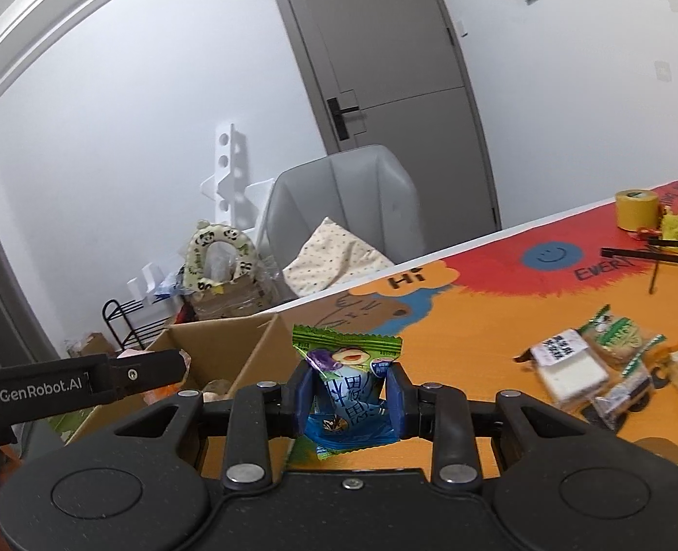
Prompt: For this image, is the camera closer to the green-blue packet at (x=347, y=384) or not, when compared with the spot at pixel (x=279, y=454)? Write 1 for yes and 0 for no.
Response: 1

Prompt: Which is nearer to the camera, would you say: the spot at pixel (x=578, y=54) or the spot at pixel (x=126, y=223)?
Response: The spot at pixel (x=578, y=54).

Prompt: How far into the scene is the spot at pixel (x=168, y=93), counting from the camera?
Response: 1.69 meters.

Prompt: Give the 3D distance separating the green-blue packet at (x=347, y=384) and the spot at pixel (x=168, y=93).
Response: 2.12 meters.

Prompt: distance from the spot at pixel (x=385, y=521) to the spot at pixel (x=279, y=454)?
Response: 0.23 meters.

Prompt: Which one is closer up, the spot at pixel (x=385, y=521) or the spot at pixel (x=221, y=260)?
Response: The spot at pixel (x=385, y=521).

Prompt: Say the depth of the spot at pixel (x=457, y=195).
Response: 1.99 meters.

